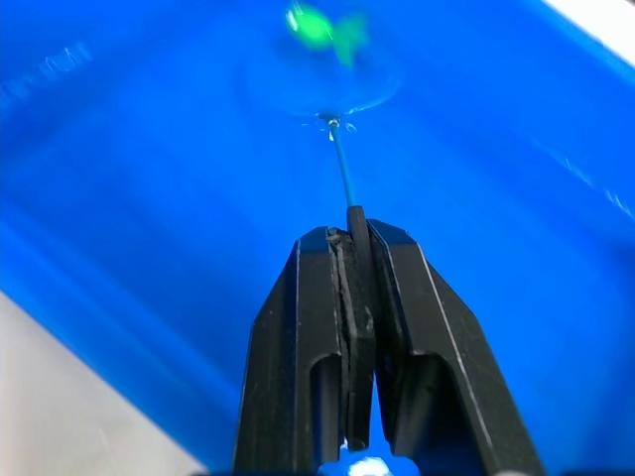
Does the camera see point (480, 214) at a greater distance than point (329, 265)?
Yes.
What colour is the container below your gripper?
It is bright blue.
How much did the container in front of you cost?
I can't tell its price from the photo.
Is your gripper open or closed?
My gripper is closed around a thin dark rod.
